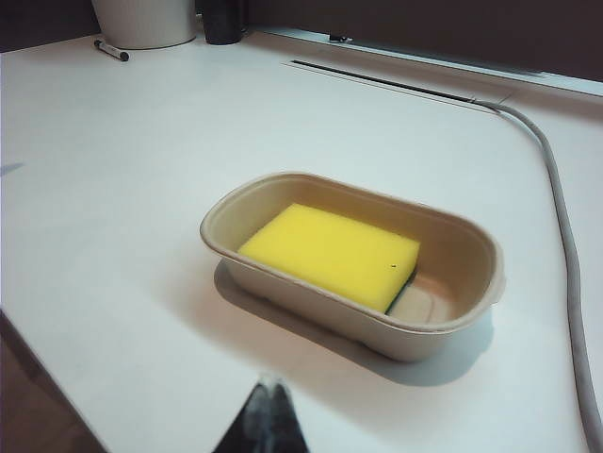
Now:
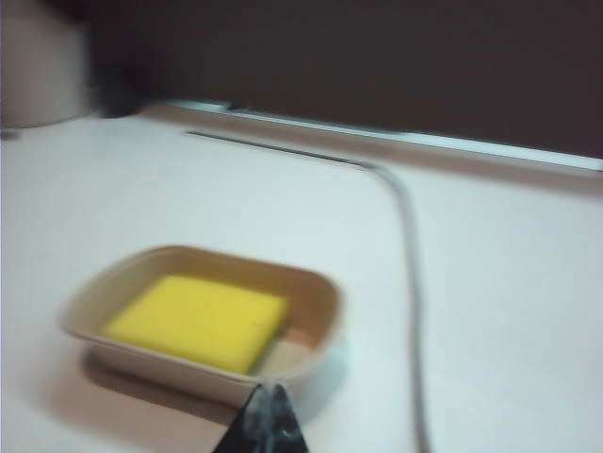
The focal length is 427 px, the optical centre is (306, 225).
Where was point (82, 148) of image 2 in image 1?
[189, 73]
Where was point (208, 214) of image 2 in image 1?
[321, 148]
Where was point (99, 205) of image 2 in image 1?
[211, 130]
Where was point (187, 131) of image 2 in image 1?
[291, 60]
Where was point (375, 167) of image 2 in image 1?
[505, 110]
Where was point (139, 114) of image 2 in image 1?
[244, 41]
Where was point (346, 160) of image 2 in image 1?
[469, 100]
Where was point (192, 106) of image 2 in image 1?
[296, 34]
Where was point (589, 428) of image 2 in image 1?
out of view
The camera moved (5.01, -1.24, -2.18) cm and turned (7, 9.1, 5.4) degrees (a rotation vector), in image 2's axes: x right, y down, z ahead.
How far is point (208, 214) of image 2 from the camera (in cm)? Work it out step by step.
Same point in image 1: (321, 148)
Lens distortion: small
Corrected for the turn = (321, 148) rotated by (-7, -9.1, -5.4) degrees = (248, 203)
Shift in x = 248 - 208 = 40 px
Pixels from centre = 248 - 306 = -58 px
Depth = (focal length * move right - pixels from centre * move ahead) / shift = (427 * 5.01 - (-58) * (-2.18)) / 40 = (2139.27 - 126.44) / 40 = 2012.83 / 40 = 50.3 cm
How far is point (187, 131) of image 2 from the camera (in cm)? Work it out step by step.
Same point in image 1: (291, 60)
Lens distortion: small
Corrected for the turn = (291, 60) rotated by (-7, -9.1, -5.4) degrees = (211, 120)
Shift in x = 211 - 187 = 24 px
Pixels from centre = 211 - 306 = -95 px
Depth = (focal length * move right - pixels from centre * move ahead) / shift = (427 * 5.01 - (-95) * (-2.18)) / 24 = (2139.27 - 207.1) / 24 = 1932.17 / 24 = 80.5 cm
